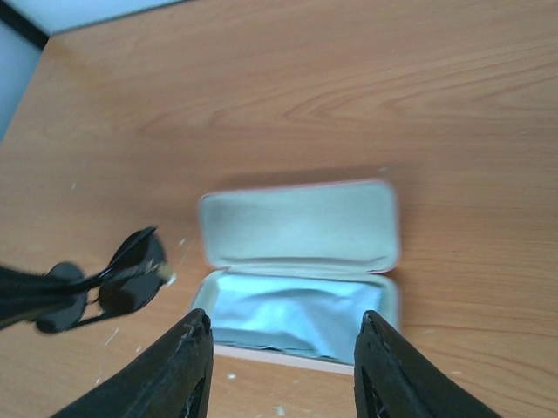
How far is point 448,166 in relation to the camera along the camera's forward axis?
0.27m

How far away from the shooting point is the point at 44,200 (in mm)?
458

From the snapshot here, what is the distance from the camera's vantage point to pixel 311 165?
12.43 inches

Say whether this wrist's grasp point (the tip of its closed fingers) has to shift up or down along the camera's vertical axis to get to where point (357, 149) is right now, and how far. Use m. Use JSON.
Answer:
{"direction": "up", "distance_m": 0.084}

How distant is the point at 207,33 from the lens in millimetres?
441

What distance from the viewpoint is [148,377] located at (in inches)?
2.31

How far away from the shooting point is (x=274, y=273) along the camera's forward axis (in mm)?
283

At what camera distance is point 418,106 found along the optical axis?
29.4cm

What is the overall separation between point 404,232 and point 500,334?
0.09 m

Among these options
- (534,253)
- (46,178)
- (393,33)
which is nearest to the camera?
(534,253)

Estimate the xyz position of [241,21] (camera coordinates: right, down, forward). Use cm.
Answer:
(-4.6, -23.3, 42.3)

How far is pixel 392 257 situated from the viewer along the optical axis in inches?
9.72

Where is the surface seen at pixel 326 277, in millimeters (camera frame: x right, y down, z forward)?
(37, 54, 265)

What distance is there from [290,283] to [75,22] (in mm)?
642

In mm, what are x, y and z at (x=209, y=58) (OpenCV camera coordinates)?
(-86, -185, 423)

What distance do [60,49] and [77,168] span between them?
0.930ft

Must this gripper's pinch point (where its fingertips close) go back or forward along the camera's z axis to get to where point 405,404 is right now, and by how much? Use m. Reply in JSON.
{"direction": "back", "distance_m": 0.035}

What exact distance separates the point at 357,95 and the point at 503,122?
123 mm

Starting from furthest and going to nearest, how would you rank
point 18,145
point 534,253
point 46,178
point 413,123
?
1. point 18,145
2. point 46,178
3. point 413,123
4. point 534,253

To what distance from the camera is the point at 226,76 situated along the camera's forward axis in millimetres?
400

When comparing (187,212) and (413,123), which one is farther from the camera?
(187,212)

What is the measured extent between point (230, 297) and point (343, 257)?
0.323 ft

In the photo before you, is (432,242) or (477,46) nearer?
(432,242)

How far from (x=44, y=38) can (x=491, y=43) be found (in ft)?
2.50

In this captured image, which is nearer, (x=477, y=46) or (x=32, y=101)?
(x=477, y=46)

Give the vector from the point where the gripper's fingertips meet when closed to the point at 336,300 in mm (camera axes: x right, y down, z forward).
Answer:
(41, 35, 155)

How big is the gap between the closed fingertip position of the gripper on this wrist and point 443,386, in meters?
0.05
